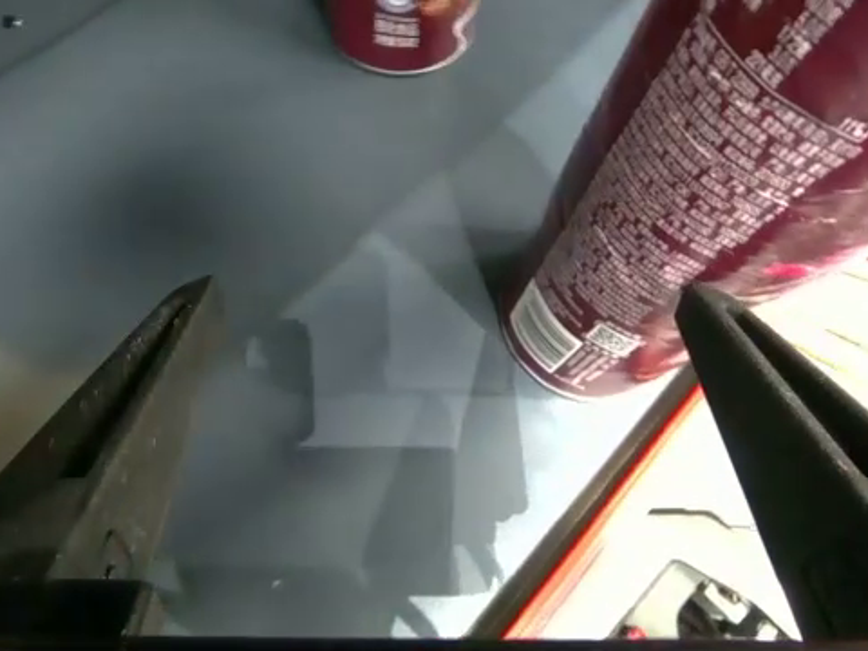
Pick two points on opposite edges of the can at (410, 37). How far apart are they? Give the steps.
True size ~ 6.0 cm
Edges: (333, 37), (472, 37)
Size in pixels = 472 - 333 = 139 px
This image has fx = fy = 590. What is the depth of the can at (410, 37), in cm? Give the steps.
Depth = focal length * true size / size in pixels = 590 * 6.0 / 139 = 25.5 cm
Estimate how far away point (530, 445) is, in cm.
21.4
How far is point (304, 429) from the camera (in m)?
0.206
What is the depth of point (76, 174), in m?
0.223
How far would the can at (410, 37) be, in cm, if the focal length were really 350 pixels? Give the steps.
Depth = focal length * true size / size in pixels = 350 * 6.0 / 139 = 15.1 cm
